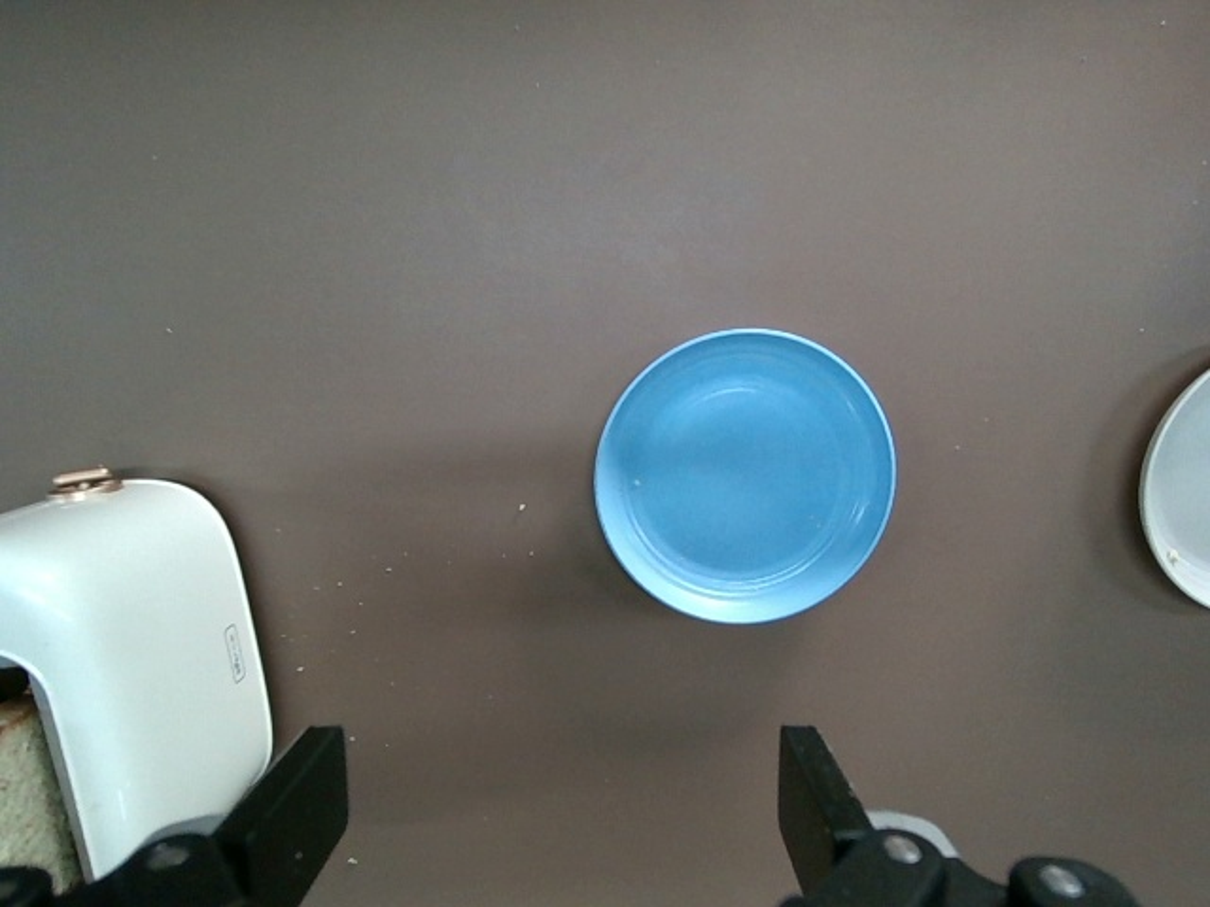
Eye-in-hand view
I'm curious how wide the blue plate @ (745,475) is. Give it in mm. Maybe 199 millimetres.
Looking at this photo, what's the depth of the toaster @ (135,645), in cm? The depth is 37.9 centimetres.
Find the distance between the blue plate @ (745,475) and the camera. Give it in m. It's 0.499 metres away.
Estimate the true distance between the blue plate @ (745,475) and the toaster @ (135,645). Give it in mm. Somewhere around 371 millimetres.
